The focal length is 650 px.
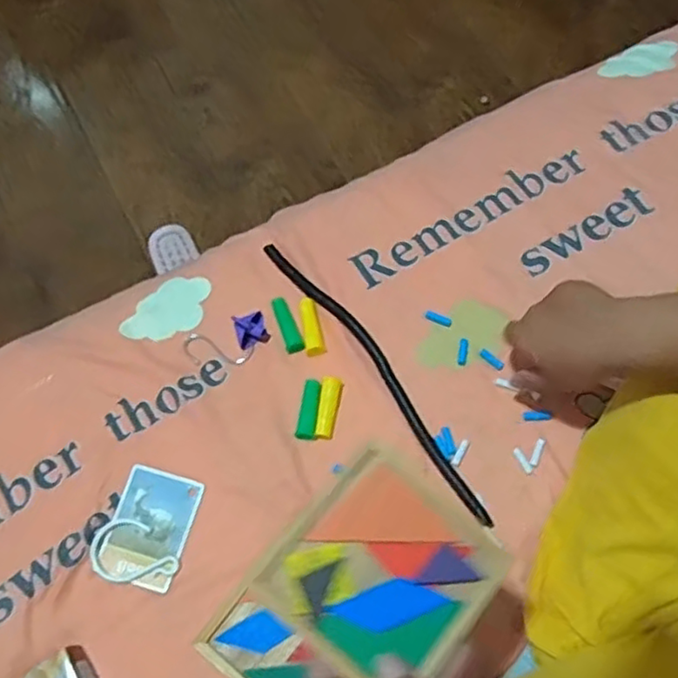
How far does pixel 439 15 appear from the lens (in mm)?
1403

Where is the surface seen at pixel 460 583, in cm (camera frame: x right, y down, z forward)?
(6.8, 13.5, 34.2)

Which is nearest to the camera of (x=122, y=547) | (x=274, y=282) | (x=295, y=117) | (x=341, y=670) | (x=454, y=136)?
(x=341, y=670)

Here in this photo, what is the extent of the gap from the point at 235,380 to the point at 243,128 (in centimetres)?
83.4

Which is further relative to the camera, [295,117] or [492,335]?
[295,117]

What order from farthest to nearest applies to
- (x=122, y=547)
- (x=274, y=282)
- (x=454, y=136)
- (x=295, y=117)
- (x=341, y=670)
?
(x=295, y=117)
(x=454, y=136)
(x=274, y=282)
(x=122, y=547)
(x=341, y=670)

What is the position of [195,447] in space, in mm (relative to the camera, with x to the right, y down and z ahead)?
(-132, 105, 617)

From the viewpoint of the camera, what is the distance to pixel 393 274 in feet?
2.20

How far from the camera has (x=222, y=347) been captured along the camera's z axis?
658 mm

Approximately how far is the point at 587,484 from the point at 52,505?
0.48 m

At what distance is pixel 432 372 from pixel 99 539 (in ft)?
1.13

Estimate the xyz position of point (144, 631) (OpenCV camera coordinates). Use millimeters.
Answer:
(-166, 255, 560)

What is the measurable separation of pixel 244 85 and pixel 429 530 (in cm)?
119.1

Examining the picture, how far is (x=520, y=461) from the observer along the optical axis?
1.898 feet

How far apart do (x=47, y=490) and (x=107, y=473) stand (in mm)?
57

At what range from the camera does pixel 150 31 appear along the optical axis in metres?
1.51

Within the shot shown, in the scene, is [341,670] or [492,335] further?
[492,335]

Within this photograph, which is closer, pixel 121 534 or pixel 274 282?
pixel 121 534

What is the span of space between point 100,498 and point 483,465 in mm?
354

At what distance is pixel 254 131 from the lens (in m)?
1.33

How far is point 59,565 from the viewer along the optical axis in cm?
58.8

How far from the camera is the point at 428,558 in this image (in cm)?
34.5

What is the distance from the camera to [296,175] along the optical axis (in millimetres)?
1292
